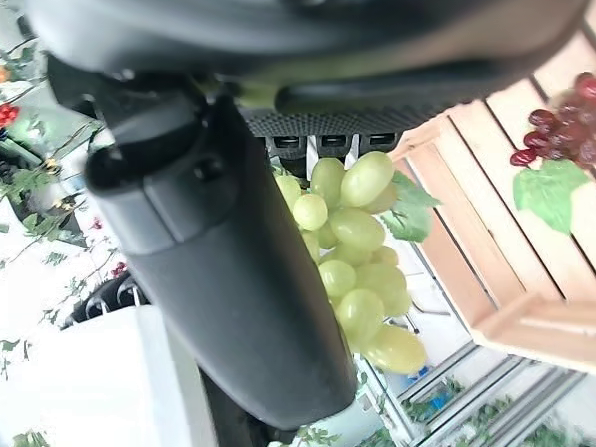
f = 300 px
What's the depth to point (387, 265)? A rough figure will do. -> The camera sees point (387, 265) at a depth of 0.13 meters.
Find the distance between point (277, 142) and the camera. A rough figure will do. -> Point (277, 142) has a depth from the camera of 0.12 meters.
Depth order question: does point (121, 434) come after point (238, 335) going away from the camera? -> yes
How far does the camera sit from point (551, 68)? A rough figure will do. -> Along the camera's viewing axis, point (551, 68) is 0.34 meters out.
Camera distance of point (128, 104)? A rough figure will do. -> Looking through the camera, point (128, 104) is about 0.05 meters away.
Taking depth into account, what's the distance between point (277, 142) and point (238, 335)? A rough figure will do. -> The vector from point (277, 142) to point (238, 335) has a length of 0.08 meters.
